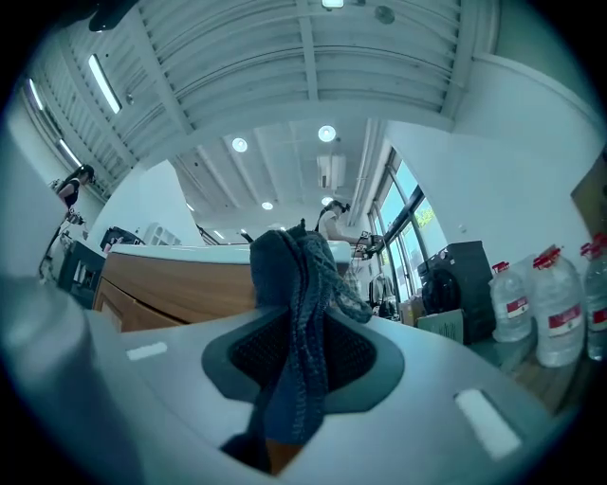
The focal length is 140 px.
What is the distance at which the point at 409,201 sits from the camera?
9.971 feet

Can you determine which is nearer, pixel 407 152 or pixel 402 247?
pixel 407 152

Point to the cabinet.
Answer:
[179,285]

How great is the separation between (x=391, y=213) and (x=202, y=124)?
525.5cm

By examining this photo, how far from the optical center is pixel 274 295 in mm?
103

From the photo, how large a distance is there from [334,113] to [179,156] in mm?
7163

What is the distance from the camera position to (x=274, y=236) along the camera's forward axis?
0.103m

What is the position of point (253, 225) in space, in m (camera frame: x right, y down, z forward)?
(-2.932, -0.660, 8.063)

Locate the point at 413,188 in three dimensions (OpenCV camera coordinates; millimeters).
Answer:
(2745, -1242, 2998)

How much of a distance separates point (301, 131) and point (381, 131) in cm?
266.2

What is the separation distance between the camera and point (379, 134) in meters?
3.415

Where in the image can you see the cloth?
(295, 285)

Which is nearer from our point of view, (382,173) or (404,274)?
(404,274)

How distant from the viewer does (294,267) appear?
0.323 feet

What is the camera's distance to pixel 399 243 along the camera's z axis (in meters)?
3.778

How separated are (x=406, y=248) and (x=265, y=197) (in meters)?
6.956

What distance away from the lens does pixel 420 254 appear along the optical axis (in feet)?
9.340

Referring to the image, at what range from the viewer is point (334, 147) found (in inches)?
181.43

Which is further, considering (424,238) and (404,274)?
(404,274)
